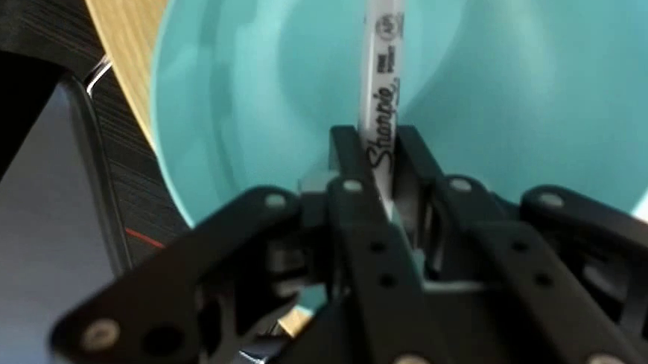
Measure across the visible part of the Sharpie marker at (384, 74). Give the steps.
Actual size: about 1.0 cm
Edges: (362, 73), (399, 75)
Size in pixels = sqrt((399 - 362)^2 + (75 - 73)^2) = 37 px
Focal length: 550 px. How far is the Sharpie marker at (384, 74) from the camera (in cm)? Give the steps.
Depth = focal length * actual size / size in pixels = 550 * 1.0 / 37 = 14.9 cm
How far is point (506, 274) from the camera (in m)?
0.090
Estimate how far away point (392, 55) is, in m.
0.150
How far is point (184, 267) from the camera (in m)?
0.098
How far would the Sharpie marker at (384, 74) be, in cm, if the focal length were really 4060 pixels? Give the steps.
Depth = focal length * actual size / size in pixels = 4060 * 1.0 / 37 = 109.7 cm
